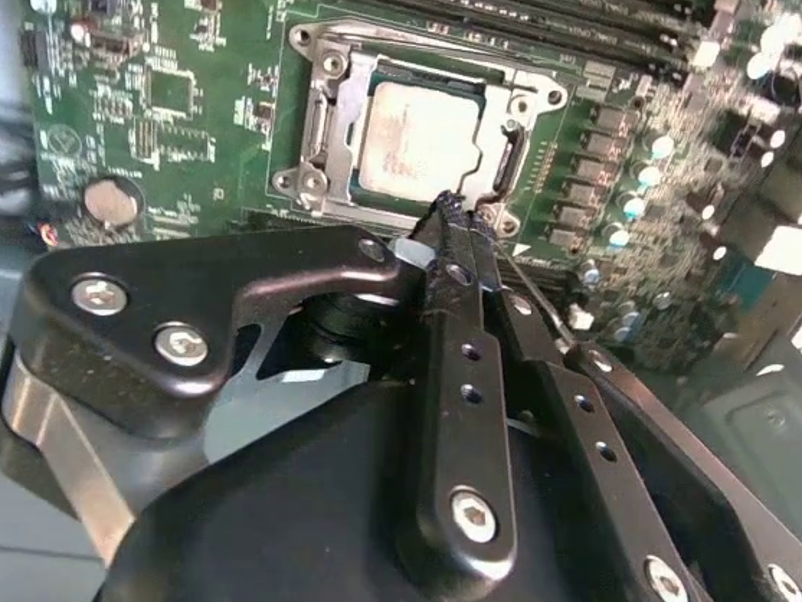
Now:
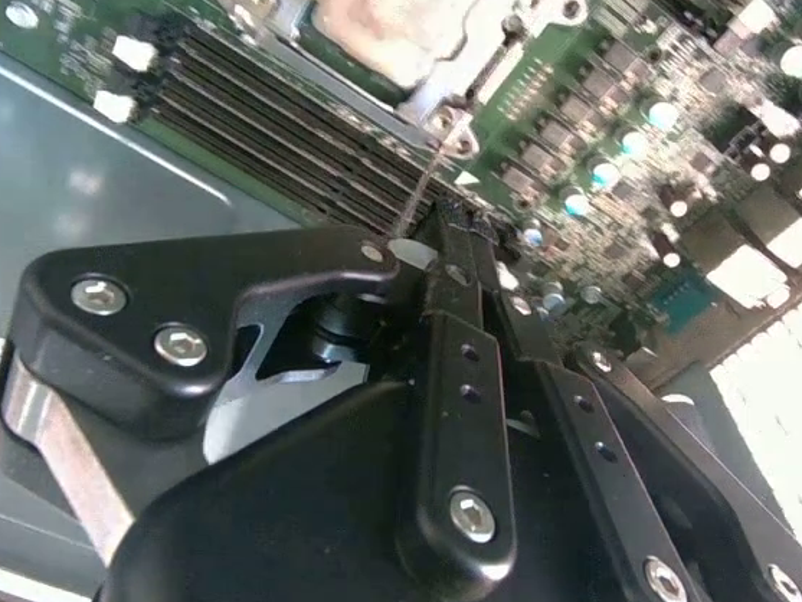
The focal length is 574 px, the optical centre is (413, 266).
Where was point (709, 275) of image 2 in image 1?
[758, 256]
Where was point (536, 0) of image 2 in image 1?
[522, 104]
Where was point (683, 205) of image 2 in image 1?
[710, 207]
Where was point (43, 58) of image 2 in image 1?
hidden
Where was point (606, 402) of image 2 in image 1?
on the gripper
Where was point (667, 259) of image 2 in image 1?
[715, 254]
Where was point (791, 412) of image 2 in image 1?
out of view
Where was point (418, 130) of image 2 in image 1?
hidden
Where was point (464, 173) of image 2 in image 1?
[517, 245]
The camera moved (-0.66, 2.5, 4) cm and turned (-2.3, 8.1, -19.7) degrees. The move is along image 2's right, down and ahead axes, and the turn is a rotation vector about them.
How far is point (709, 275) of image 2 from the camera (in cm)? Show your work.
Same point in image 1: (758, 256)
Lens distortion: small
With the camera's turn undone = (758, 256) rotated by (2.3, -8.1, 19.7) degrees = (645, 330)
Shift in x = 645 - 709 = -64 px
Pixels from centre = 645 - 413 = 232 px
Depth = (focal length × move right - pixels from centre × move ahead) / shift = (574 × (-0.66) - 232 × 4) / (-64) = (-378.84 - 928) / (-64) = -1306.84 / (-64) = 20.4 cm
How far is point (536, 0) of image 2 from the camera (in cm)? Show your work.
Same point in image 1: (522, 104)
Lens distortion: small
With the camera's turn undone = (522, 104) rotated by (2.3, -8.1, 19.7) degrees = (493, 115)
Shift in y = 115 - 0 = 115 px
Pixels from centre = 115 - 266 = -151 px
Depth = (focal length × move down - pixels from centre × move ahead) / shift = (574 × 2.5 - (-151) × 4) / 115 = (1435 - (-604)) / 115 = 2039 / 115 = 17.7 cm
